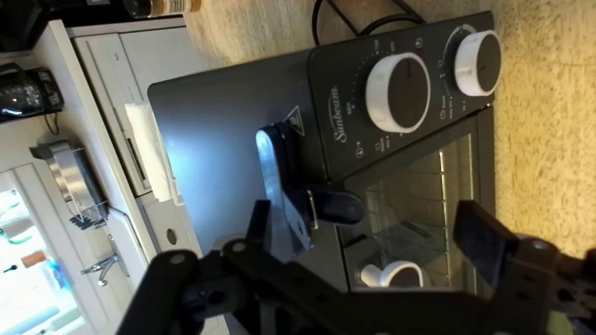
**Determine the distance from the clipper at (298, 197) to the spot at pixel (15, 258). A rough figure will do. Reply in plain English.**
Straight-line distance, the clipper at (298, 197) to the spot at pixel (15, 258): 1.9 m.

**Out of the spot at pixel (124, 95) and the oven handle at (401, 269), which one is the farther away? Answer in a sentence.**
Depth comparison of the spot at pixel (124, 95) and the oven handle at (401, 269): the farther is the spot at pixel (124, 95).

**Is the clipper at (298, 197) nearer to the camera than the spot at pixel (15, 258), or the other way round? Answer in a sentence.**
Between the spot at pixel (15, 258) and the clipper at (298, 197), the one more in the foreground is the clipper at (298, 197).

**How far from the camera would you say the spot at pixel (389, 289) is? A rough figure will do. Answer in a sentence.**
The spot at pixel (389, 289) appears at a camera distance of 0.1 m.

**Which one is deeper in the image, the spot at pixel (165, 42) or the spot at pixel (23, 288)? Answer in a sentence.**
When the spot at pixel (23, 288) and the spot at pixel (165, 42) are compared by camera distance, the farther is the spot at pixel (23, 288).

**How far away does the spot at pixel (145, 178) sit from the point where this was shot? A rough figure will do. Answer in a sentence.**
The camera sees the spot at pixel (145, 178) at a depth of 1.3 m.

